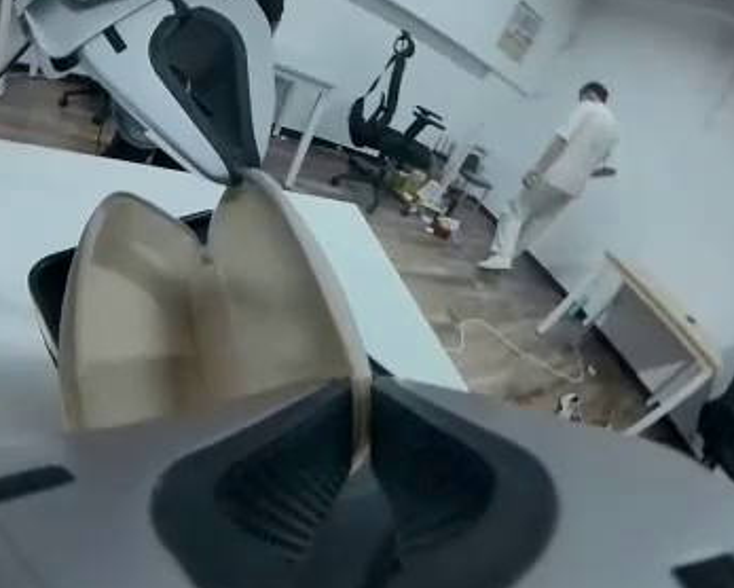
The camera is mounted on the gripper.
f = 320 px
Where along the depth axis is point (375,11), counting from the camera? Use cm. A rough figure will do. Approx. 195 centimetres
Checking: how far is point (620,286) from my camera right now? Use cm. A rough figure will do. Approx. 245 centimetres
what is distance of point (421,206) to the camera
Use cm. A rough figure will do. Approx. 284 centimetres
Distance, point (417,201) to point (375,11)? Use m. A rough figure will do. Approx. 1.72 metres
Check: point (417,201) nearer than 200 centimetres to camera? No
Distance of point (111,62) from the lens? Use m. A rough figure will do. Approx. 0.10 metres
